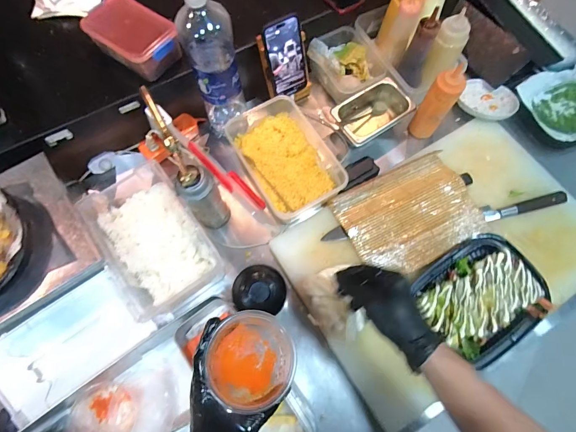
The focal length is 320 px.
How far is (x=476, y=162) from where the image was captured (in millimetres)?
706

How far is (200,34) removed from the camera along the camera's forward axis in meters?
0.503

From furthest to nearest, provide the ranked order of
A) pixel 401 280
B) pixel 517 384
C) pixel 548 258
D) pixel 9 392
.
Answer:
pixel 517 384, pixel 548 258, pixel 9 392, pixel 401 280

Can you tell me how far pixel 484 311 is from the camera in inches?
22.10

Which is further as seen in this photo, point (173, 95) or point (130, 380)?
point (173, 95)

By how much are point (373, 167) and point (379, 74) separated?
22.9cm

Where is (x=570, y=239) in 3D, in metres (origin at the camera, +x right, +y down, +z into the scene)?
(0.556, 0.046, 0.632)

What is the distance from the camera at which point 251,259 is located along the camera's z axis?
0.648 meters

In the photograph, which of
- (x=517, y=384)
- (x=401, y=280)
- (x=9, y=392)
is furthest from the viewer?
(x=517, y=384)

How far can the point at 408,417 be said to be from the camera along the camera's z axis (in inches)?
20.97

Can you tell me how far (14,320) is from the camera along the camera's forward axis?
20.87 inches

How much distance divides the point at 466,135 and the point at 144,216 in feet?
2.314

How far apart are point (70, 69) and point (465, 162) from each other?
2.790 feet

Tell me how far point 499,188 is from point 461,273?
0.225 m

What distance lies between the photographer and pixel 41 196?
1.743 feet

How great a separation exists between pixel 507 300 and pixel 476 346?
0.331 feet

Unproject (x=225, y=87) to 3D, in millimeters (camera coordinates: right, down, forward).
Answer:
(-115, -237, 591)

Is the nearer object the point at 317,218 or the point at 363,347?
the point at 363,347

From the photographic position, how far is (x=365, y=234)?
0.634 metres

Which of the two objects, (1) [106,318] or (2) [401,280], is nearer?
(2) [401,280]

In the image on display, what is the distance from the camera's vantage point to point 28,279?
523 millimetres

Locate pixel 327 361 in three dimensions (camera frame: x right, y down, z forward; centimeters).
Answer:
(7.3, 26.9, 59.2)

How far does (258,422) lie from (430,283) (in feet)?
1.292
